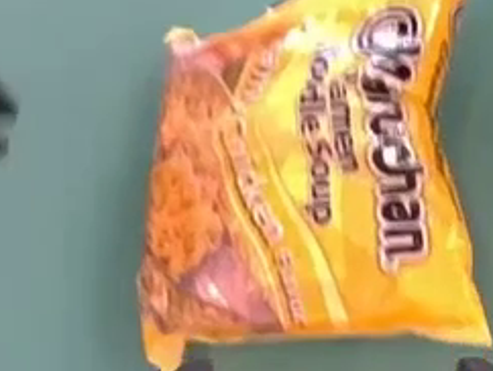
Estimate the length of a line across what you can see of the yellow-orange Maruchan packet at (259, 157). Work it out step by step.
True size: about 9.8 cm
Opposite edges: (152, 163), (437, 148)
Size in the image = sqrt((437 - 152)^2 + (163 - 148)^2) = 285 px
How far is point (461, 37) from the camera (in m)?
0.260
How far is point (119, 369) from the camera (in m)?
0.258
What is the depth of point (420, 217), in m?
0.198
